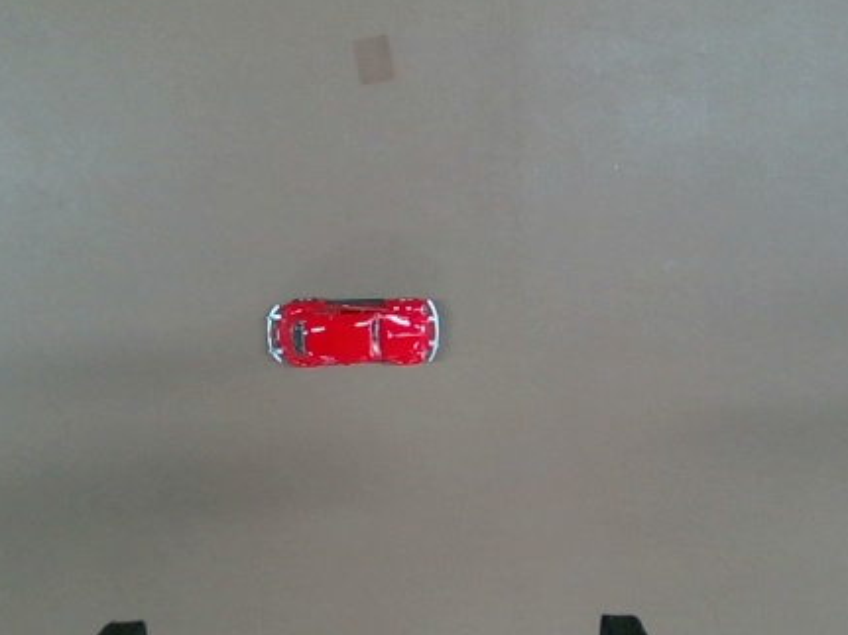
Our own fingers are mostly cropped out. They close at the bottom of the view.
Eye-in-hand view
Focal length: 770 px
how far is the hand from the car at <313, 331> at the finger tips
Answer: ~36 centimetres.
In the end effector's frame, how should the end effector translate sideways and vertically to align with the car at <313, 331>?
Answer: Left 7 centimetres; up 4 centimetres.
